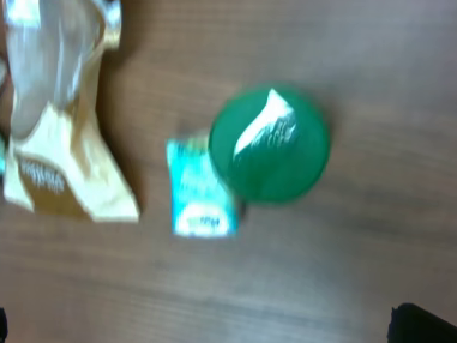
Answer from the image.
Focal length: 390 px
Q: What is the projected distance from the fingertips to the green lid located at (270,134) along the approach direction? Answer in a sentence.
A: Ignoring sideways offset, the green lid located at (270,134) is ahead of the fingertips along the gripper's axis by 12.7 cm.
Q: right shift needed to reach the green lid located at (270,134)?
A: yes
